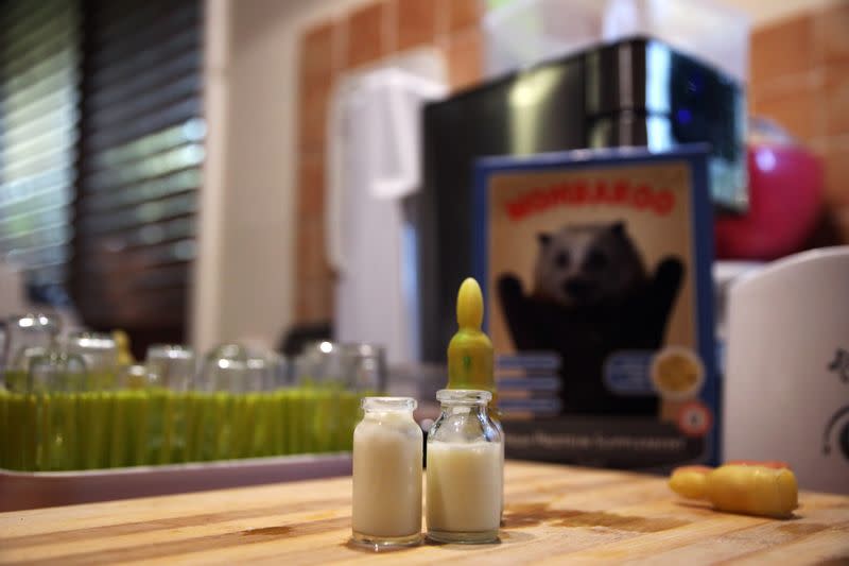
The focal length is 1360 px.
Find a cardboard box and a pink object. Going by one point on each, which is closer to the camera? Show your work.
Cardboard box: pixel (602, 305), depth ≈ 99.1 cm
Pink object: pixel (774, 204), depth ≈ 130.4 cm
Comparison: 99.1 < 130.4
Closer: cardboard box
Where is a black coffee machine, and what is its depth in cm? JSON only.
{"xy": [559, 123], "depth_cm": 118.5}
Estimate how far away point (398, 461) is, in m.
0.707
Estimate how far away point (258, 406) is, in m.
0.937
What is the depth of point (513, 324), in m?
1.004
